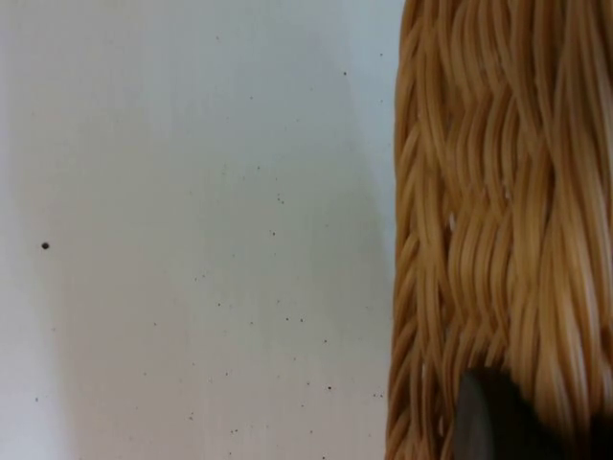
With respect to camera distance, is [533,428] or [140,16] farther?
[140,16]

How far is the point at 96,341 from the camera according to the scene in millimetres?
217

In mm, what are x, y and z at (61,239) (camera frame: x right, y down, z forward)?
(-90, -1, 214)

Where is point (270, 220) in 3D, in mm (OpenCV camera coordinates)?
(-17, -8, 250)

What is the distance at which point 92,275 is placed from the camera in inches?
8.56

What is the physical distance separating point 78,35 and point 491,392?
198 mm

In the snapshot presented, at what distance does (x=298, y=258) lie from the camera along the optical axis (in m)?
0.25

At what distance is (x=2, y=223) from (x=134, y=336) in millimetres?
61

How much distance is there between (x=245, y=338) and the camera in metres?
0.24

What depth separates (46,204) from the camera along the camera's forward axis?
0.696 feet

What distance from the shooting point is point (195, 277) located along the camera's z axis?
9.23 inches

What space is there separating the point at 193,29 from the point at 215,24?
10 mm

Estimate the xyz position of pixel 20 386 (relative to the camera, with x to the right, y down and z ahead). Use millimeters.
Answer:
(-100, 50, 204)

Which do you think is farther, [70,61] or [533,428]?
[70,61]

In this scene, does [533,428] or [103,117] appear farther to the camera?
[103,117]

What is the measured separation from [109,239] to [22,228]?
2.9 centimetres

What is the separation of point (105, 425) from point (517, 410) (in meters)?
0.17

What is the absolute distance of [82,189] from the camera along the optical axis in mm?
218

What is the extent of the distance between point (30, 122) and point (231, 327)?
10.7cm

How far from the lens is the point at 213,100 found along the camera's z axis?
24.4cm

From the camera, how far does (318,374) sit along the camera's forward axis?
255 millimetres
